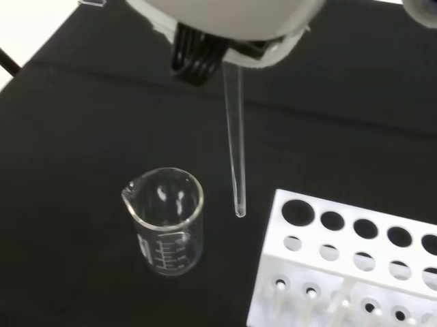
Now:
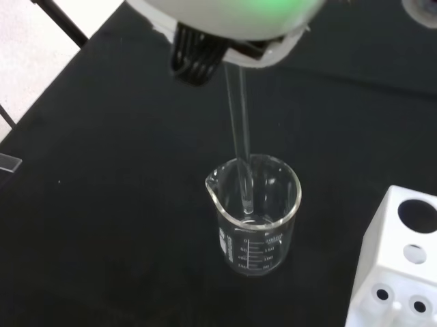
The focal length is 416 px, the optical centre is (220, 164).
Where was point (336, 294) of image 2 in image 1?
[242, 286]
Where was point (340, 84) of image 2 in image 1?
[250, 108]
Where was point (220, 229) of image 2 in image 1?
[138, 235]
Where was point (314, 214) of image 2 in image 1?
[225, 220]
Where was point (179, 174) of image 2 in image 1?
[106, 191]
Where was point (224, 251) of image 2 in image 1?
[145, 255]
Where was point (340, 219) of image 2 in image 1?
[247, 223]
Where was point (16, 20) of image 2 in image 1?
out of view
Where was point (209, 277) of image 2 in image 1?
[132, 280]
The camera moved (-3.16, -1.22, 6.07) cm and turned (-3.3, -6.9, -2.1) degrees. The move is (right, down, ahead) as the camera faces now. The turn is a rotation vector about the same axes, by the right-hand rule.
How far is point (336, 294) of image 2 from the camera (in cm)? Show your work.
Match in image 1: (242, 286)
Lens distortion: small
Corrected for the turn = (242, 286) rotated by (3.3, 6.9, 2.1) degrees = (288, 263)
Disparity in x = 288 - 336 = -48 px
Pixels from centre = 288 - 220 = 68 px
Depth = (focal length * move right - pixels from centre * move ahead) / disparity = (416 * (-3.16) - 68 * 6.07) / (-48) = (-1314.56 - 412.76) / (-48) = -1727.32 / (-48) = 36.0 cm
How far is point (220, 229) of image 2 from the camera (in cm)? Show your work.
Match in image 1: (138, 235)
Lens distortion: small
Corrected for the turn = (138, 235) rotated by (3.3, 6.9, 2.1) degrees = (187, 208)
Disparity in x = 187 - 220 = -33 px
Pixels from centre = 187 - 220 = -33 px
Depth = (focal length * move right - pixels from centre * move ahead) / disparity = (416 * (-3.16) - (-33) * 6.07) / (-33) = (-1314.56 - (-200.31)) / (-33) = -1114.25 / (-33) = 33.8 cm
